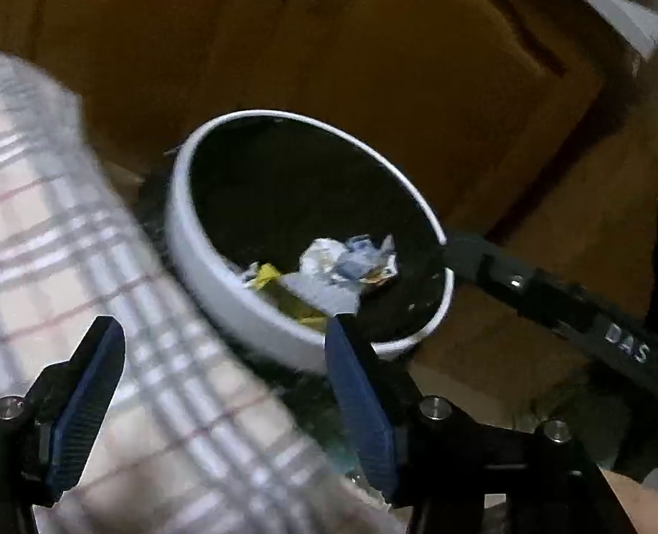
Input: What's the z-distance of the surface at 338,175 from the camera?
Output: 36.3 cm.
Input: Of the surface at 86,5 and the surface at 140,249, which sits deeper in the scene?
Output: The surface at 86,5.
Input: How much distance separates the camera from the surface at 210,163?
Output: 29.1 cm.
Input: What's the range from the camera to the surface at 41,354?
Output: 16.2 cm.
